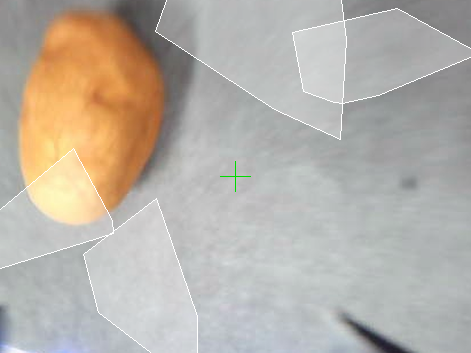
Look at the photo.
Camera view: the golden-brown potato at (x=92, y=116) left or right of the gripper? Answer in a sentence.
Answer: Horizontally, the golden-brown potato at (x=92, y=116) is offset from the gripper to the left.
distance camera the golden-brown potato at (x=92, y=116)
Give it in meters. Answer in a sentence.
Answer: From where the picture was taken, the golden-brown potato at (x=92, y=116) is about 0.212 m away.
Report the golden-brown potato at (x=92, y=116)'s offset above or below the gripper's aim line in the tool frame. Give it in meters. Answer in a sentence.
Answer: Seen from the wrist camera, the golden-brown potato at (x=92, y=116) sits off the gripper axis vertically, at 0.035 m up.
